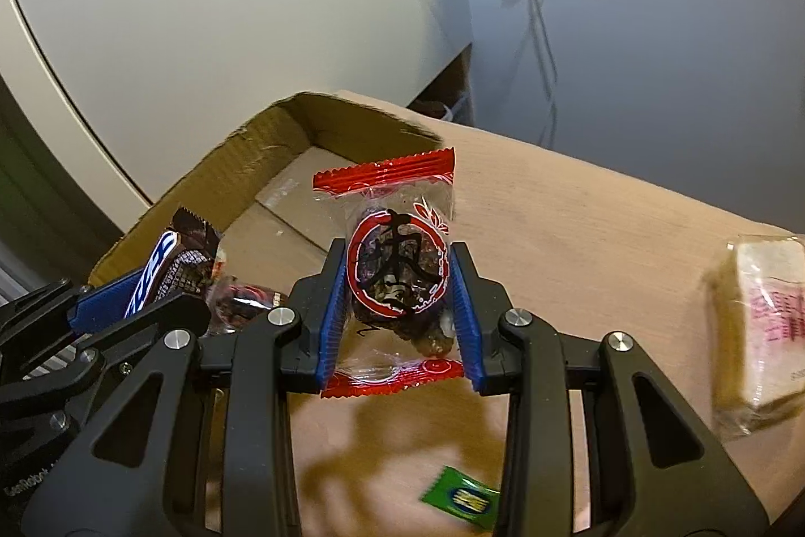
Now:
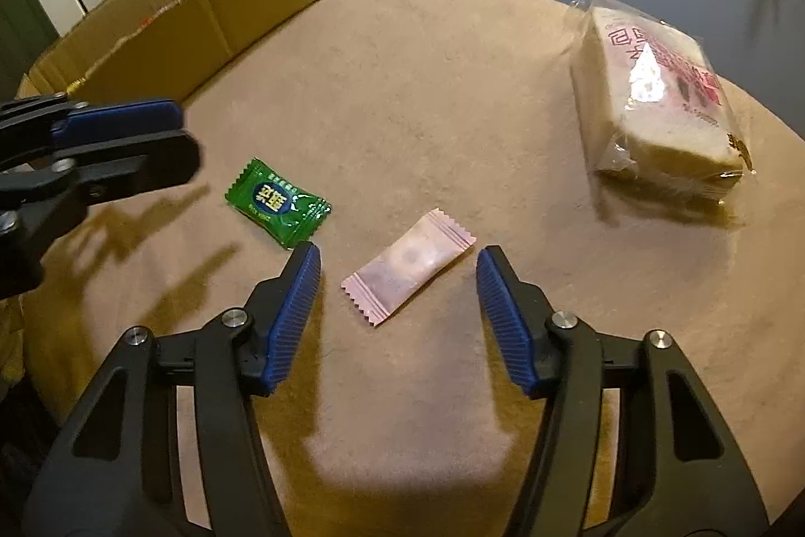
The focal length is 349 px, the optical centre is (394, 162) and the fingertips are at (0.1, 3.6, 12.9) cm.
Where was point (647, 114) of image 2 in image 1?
[766, 375]
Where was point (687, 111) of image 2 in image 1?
[791, 352]
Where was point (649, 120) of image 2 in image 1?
[766, 382]
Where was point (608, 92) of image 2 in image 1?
[743, 367]
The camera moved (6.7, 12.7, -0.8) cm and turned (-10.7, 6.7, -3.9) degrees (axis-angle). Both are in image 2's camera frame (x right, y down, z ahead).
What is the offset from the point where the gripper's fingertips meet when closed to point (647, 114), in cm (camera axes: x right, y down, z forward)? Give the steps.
Same point in image 1: (766, 375)
Lens distortion: too large to triangulate
Depth by eye ≈ 11.7 cm
Right of the camera ≈ 10.6 cm
Down from the camera ≈ -2.0 cm
From the fingertips = (right, down, depth) - fingertips = (10.6, -2.0, 11.7) - (0.1, 3.6, 12.9) = (10.5, -5.6, -1.2) cm
If I closed now, would that point be between the fingertips? no
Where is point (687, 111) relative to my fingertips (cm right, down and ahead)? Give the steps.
Same point in image 1: (791, 352)
Lens distortion: too large to triangulate
Depth by eye ≈ 11.4 cm
Right of the camera ≈ 13.1 cm
Down from the camera ≈ -2.3 cm
From the fingertips = (right, down, depth) - fingertips = (13.1, -2.3, 11.4) - (0.1, 3.6, 12.9) = (13.0, -5.9, -1.5) cm
If I closed now, would that point be between the fingertips? no
